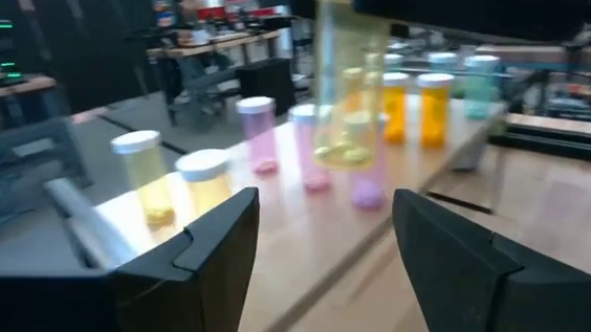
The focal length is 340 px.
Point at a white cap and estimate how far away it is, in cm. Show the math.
Location: (202, 164)
Edges: (179, 171), (229, 159)
Size in the image = √((229 − 179)² + (171 − 159)²) = 51 px
Real size ≈ 2.5 cm
Distance from the camera = focal length × real size / size in the image = 340 × 2.5 / 51 = 16.7 cm
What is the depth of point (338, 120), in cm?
10.1
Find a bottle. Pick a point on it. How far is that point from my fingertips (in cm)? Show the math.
Where the fingertips would meet: pixel (333, 205), depth ≈ 11.0 cm
Bottle: pixel (352, 34), depth ≈ 9.9 cm
Ahead = object depth − fingertip depth = 9.9 − 11.0 = -1.1 cm
Right of the fingertips ≈ 0.5 cm
Down from the fingertips ≈ -5.2 cm
Straight-line distance = √(ahead² + right² + down²) = √((-1.1)² + 0.5² + (-5.2)²) = 5.3 cm
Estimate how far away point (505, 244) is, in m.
0.07
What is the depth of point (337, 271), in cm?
17.9
